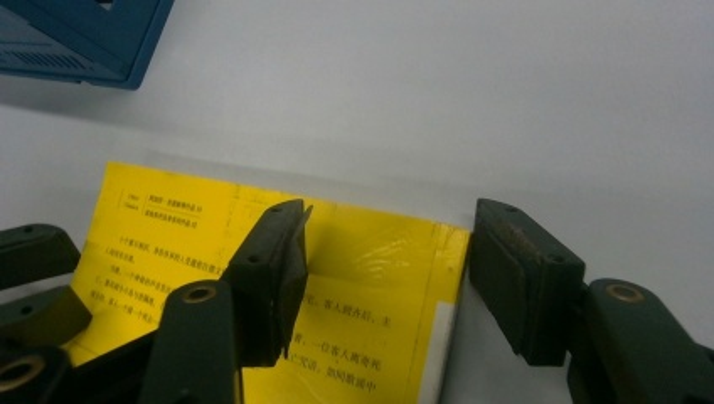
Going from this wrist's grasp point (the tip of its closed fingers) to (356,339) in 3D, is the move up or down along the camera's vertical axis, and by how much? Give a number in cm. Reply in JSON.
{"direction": "down", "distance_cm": 2.5}

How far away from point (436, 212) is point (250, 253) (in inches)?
2.57

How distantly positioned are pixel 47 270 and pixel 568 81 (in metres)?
0.20

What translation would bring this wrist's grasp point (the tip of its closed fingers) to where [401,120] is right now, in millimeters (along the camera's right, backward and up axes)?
(7, -15, 35)

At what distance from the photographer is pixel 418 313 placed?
0.08 metres

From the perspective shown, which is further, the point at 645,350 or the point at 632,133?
the point at 632,133

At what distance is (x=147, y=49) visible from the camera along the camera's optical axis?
0.598 ft

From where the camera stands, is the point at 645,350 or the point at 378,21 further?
the point at 378,21

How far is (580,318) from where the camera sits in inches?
2.53

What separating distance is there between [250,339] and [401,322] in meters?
0.03

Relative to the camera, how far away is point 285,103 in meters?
0.15

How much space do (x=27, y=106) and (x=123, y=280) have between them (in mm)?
174

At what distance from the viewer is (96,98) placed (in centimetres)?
19.4

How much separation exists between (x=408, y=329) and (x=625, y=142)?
0.08 metres

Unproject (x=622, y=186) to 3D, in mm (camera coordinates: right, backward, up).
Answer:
(73, -100, 5)

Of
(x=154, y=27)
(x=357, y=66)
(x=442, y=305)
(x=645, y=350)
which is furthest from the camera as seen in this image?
(x=154, y=27)

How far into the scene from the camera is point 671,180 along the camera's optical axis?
9.6cm

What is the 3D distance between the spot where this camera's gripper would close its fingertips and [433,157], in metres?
0.03

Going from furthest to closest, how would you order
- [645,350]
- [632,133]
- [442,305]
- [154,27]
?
1. [154,27]
2. [632,133]
3. [442,305]
4. [645,350]

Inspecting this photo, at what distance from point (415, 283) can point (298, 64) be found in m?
0.11

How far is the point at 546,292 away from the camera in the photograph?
65mm

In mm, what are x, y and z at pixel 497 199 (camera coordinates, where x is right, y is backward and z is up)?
(43, -111, 1)

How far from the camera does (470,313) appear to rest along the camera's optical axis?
0.11 m

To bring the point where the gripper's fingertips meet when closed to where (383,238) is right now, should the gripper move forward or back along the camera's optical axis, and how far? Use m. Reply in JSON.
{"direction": "back", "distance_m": 0.023}

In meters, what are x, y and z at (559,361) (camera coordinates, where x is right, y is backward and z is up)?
(0.039, -0.069, -0.030)

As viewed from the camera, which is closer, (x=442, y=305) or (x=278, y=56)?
(x=442, y=305)

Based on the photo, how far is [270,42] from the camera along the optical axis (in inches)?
6.23
